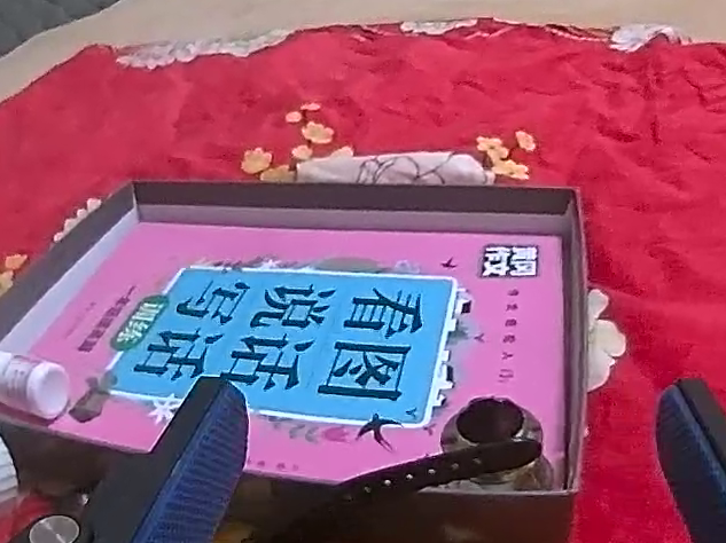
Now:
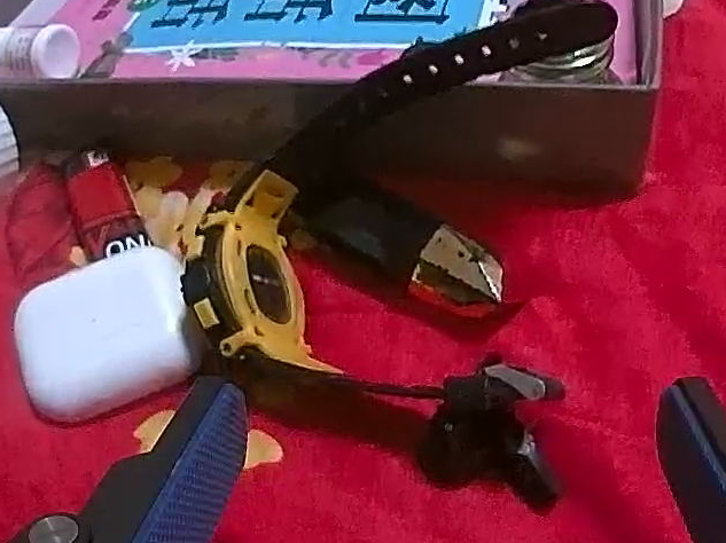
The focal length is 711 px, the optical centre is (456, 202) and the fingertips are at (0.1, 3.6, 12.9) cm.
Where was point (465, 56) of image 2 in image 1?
[414, 474]
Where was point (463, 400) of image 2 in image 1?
out of view
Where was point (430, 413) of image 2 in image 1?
out of view
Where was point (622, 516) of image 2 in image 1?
out of view
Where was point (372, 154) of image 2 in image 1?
[336, 532]
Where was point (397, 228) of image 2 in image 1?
out of view
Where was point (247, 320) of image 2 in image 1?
out of view
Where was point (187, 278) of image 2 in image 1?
out of view
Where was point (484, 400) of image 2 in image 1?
out of view
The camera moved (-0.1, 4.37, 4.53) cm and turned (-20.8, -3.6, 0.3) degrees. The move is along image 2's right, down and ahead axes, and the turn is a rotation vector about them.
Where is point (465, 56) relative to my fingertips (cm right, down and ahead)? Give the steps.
Same point in image 1: (414, 474)
Lens distortion: too large to triangulate
Estimated depth: about 18.3 cm
Right of the camera = (x - centre x) * depth / focal length = (465 - 456) * 18.3 / 711 = 0.2 cm
Down from the camera = (y - centre y) * depth / focal length = (56 - 202) * 18.3 / 711 = -3.8 cm
From the fingertips = (right, down, depth) - fingertips = (0.2, -3.8, 18.3) - (0.1, 3.6, 12.9) = (0.1, -7.4, 5.4) cm
Would closing now pinch that exact spot? no
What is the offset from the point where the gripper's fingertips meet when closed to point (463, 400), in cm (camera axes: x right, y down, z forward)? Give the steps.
Same point in image 1: out of view, so can't triangulate
Estimated depth: about 15.1 cm
Right of the camera = (x - centre x) * depth / focal length = (463 - 456) * 15.1 / 711 = 0.1 cm
Down from the camera = (y - centre y) * depth / focal length = (400 - 202) * 15.1 / 711 = 4.2 cm
From the fingertips = (right, down, depth) - fingertips = (0.1, 4.2, 15.1) - (0.1, 3.6, 12.9) = (0.0, 0.6, 2.2) cm
Would closing now pinch that exact spot? no
